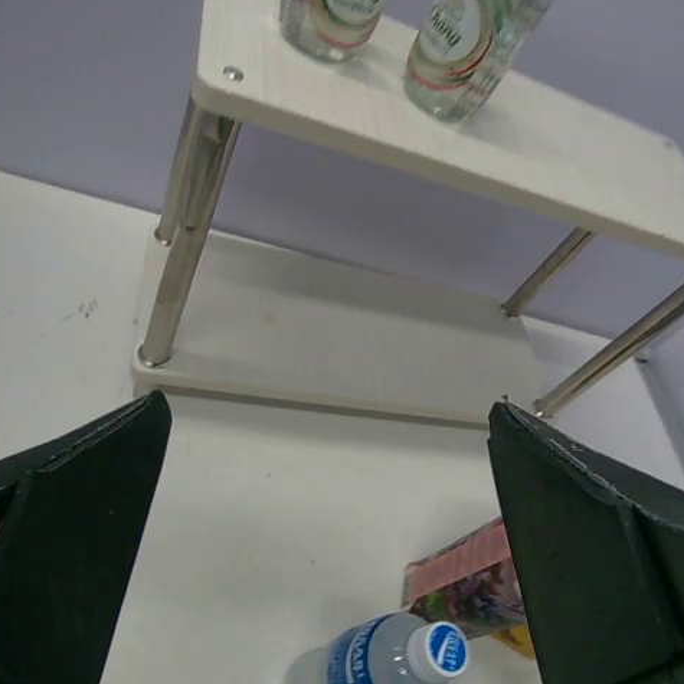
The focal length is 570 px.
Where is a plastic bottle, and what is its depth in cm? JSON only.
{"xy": [398, 650], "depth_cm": 33.6}
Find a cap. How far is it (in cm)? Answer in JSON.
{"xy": [439, 650], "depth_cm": 32.0}
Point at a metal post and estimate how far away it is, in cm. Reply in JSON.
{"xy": [218, 131], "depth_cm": 34.4}
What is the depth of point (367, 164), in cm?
67.1
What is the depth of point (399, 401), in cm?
60.8
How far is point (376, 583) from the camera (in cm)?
54.4
